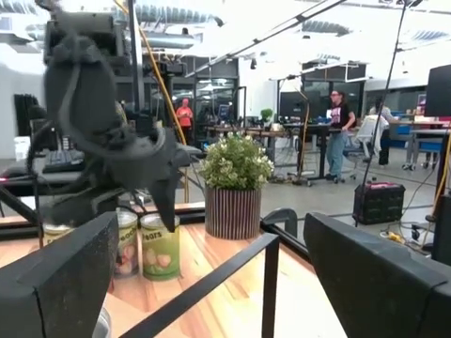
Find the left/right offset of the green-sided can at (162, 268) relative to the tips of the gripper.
left: 5.5 centimetres

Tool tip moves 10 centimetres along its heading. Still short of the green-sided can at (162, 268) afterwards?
yes

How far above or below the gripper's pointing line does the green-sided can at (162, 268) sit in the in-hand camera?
down: 27.7 centimetres

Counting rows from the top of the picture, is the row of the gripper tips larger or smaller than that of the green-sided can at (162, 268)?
smaller

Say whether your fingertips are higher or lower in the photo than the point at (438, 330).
higher

